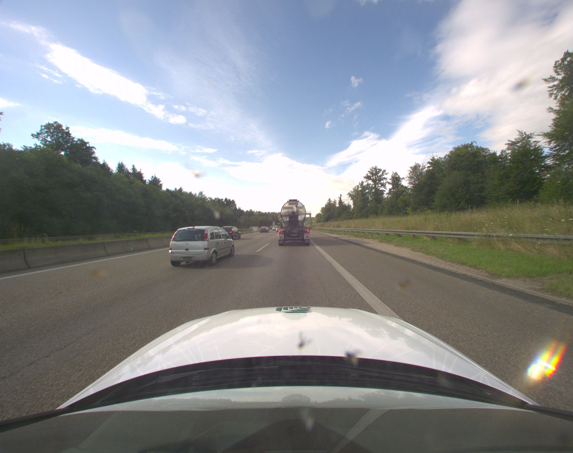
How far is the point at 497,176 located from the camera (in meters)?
35.6

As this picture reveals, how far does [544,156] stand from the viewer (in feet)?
123

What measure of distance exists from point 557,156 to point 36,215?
77.7m

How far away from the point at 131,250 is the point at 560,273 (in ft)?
63.0

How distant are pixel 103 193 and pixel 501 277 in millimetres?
49372

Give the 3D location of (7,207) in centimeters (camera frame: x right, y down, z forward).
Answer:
(-3146, -192, 2386)

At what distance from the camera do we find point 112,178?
144ft

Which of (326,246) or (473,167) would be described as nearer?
(326,246)

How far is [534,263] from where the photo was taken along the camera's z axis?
241 inches

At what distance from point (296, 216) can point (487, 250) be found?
36.2ft

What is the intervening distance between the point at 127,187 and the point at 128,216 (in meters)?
6.60

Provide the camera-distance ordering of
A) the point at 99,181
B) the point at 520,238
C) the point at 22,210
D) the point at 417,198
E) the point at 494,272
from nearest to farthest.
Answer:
the point at 494,272
the point at 520,238
the point at 22,210
the point at 99,181
the point at 417,198

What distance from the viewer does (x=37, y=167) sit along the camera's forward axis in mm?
27640

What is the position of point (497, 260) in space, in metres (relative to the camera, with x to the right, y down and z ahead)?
(6.60, 1.11, 6.82)

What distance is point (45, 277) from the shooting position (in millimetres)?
6890

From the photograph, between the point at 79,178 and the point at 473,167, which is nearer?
the point at 79,178

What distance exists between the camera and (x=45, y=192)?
27912 millimetres

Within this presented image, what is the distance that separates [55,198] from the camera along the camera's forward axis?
28702mm

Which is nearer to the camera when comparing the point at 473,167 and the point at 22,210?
the point at 22,210

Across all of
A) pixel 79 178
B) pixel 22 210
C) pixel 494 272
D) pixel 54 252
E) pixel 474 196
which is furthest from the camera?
pixel 474 196

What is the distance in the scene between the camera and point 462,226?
47.1 ft

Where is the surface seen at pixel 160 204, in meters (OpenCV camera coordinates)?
(-30.64, -4.84, 50.59)

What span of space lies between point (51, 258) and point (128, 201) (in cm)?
3700
